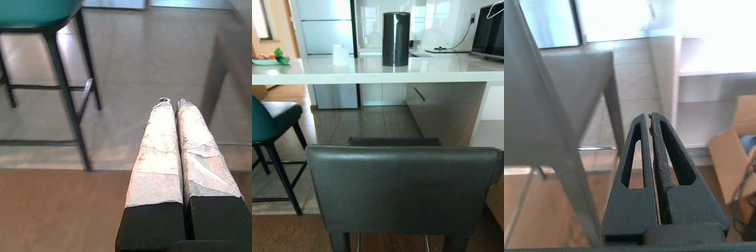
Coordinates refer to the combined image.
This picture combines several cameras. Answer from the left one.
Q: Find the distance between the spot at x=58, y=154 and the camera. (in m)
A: 1.12 m
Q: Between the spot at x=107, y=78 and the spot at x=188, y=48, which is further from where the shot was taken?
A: the spot at x=188, y=48
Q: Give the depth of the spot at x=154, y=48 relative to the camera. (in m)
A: 1.82 m
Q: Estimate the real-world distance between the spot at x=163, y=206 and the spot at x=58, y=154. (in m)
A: 1.08 m
